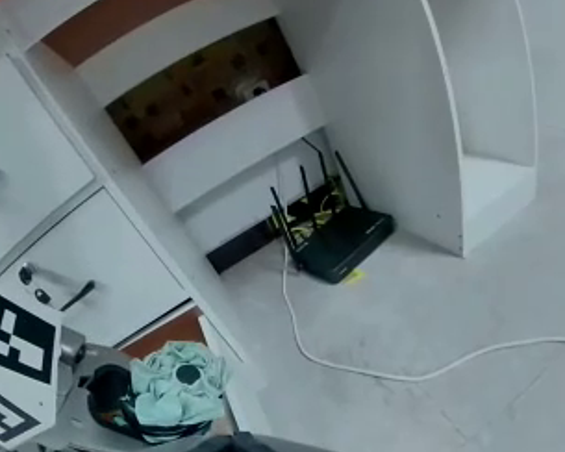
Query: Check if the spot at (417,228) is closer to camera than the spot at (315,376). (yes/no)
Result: No
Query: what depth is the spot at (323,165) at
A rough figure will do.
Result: 36in
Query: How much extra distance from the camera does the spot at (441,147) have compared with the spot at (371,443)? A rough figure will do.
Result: 7in
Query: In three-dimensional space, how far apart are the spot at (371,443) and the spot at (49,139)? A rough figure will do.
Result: 22in
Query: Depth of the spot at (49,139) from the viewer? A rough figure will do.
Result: 10in
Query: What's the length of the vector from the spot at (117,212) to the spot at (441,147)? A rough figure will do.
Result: 21in
